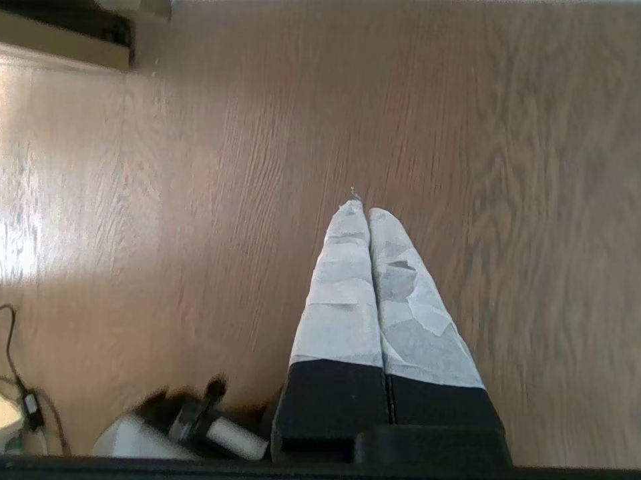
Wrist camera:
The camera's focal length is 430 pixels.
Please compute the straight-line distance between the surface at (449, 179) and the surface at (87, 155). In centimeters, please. Approximately 75.4 cm.
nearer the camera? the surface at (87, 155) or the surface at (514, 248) The surface at (514, 248).
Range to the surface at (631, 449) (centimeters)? Approximately 45.1 cm.
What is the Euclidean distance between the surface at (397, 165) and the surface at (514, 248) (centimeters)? Approximately 16.8 cm.
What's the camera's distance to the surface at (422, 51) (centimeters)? Approximately 49.9 cm.
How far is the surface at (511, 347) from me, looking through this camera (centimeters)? Approximately 49.6 cm.
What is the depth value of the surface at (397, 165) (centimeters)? Approximately 53.5 cm.
